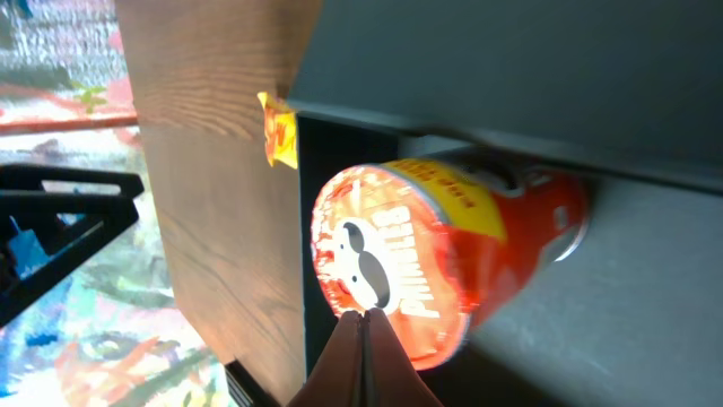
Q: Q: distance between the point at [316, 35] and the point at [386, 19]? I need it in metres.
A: Approximately 0.045 m.
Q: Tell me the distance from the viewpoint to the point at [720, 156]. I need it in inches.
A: About 2.6 in.
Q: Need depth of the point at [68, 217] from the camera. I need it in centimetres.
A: I'd say 18.0 cm.
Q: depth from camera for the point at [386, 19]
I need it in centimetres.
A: 13.6 cm from the camera.
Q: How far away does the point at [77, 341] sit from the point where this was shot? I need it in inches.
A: It's 40.3 in away.
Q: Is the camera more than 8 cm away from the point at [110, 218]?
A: Yep.
